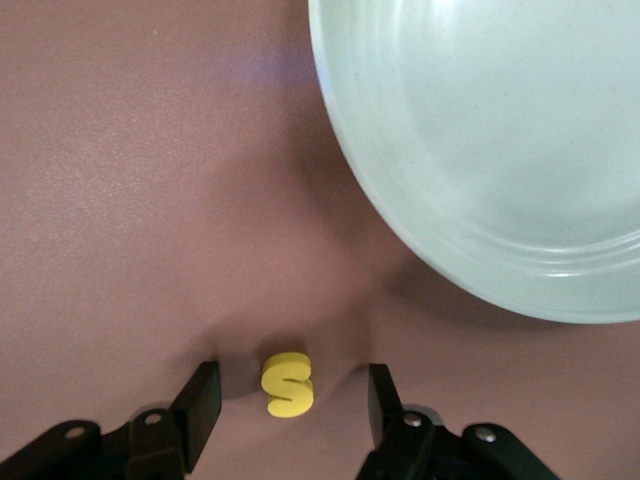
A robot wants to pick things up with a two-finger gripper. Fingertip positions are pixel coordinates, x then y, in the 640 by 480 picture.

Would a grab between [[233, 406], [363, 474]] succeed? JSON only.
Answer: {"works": false, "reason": "misses"}

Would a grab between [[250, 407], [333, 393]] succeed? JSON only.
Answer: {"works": true}

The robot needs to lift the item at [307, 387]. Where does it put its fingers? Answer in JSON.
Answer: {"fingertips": [[235, 385], [339, 376]]}

